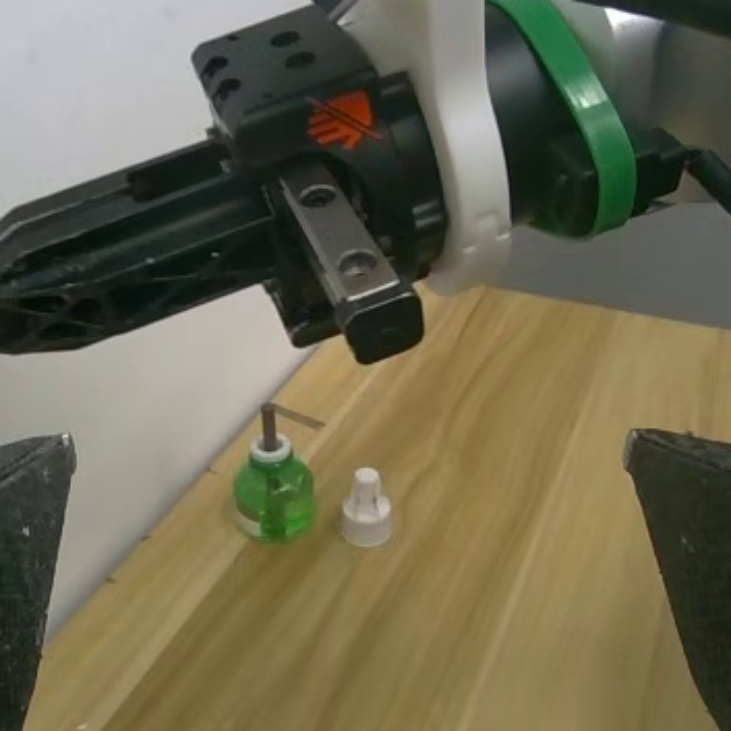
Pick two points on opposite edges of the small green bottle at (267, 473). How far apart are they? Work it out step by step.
True size ≈ 4.0 cm
Endpoints: (237, 473), (311, 473)
Apparent size = 311 - 237 = 74 px
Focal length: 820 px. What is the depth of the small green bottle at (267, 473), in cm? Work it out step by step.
Distance from the camera = focal length * true size / apparent size = 820 * 4.0 / 74 = 44.3 cm
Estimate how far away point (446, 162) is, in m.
0.15
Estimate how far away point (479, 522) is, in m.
0.45
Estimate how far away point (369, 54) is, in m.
0.16
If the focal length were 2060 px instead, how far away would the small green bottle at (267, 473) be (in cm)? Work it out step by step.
Distance from the camera = focal length * true size / apparent size = 2060 * 4.0 / 74 = 111.4 cm
